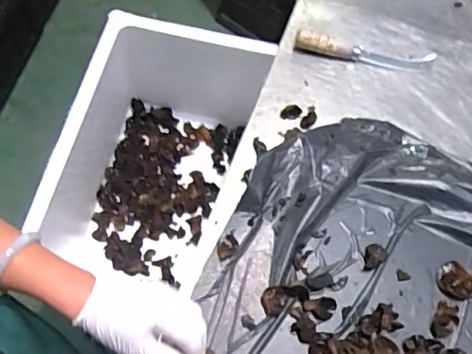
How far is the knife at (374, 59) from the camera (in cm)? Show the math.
Opposite edges: (295, 37), (432, 62)
Real size across the line of sight ~ 20.3 cm
Apparent size = sqrt((432 - 295)**2 + (62 - 37)**2) = 139 px
Focal length ~ 500 px
Depth = focal length * real size / apparent size = 500 * 20.3 / 139 = 73.0 cm
